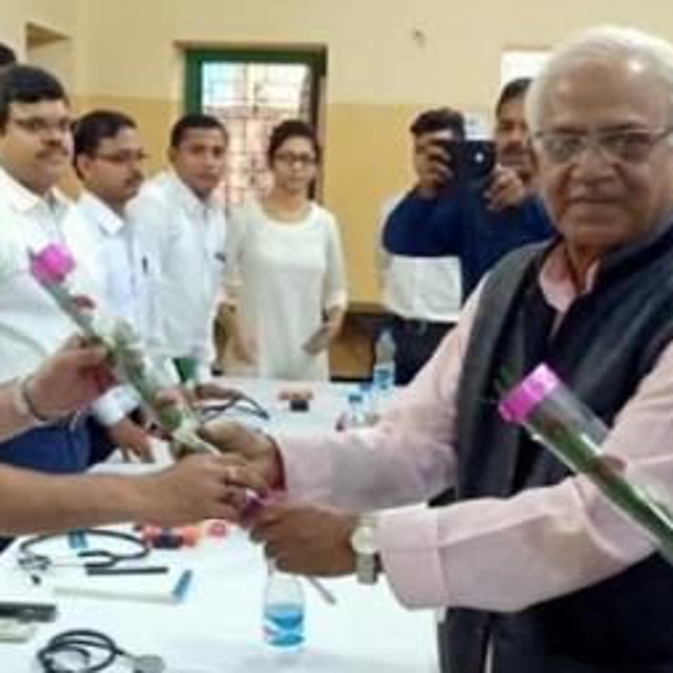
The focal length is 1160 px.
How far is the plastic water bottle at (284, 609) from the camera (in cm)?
190.2
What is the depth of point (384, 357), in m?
4.480
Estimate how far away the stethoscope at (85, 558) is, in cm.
228.1
